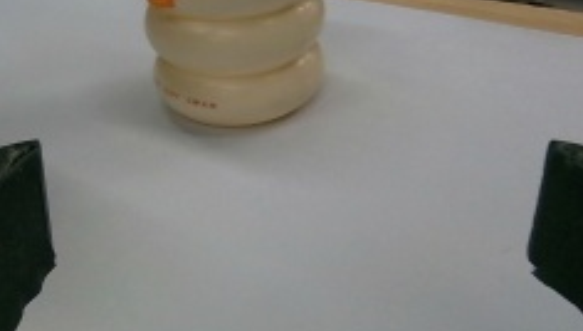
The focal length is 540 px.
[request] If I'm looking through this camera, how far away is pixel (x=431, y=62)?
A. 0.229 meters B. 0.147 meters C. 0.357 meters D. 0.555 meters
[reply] C. 0.357 meters
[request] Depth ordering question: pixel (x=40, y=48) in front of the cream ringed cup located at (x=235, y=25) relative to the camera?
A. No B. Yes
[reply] A. No
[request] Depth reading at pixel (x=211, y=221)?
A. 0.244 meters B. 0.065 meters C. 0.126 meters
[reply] A. 0.244 meters
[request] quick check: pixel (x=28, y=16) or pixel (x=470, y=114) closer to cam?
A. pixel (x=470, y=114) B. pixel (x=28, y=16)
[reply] A. pixel (x=470, y=114)
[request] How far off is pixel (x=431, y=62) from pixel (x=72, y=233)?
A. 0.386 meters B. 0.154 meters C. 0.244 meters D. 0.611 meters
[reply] C. 0.244 meters
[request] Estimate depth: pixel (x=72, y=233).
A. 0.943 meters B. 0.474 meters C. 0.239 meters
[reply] C. 0.239 meters
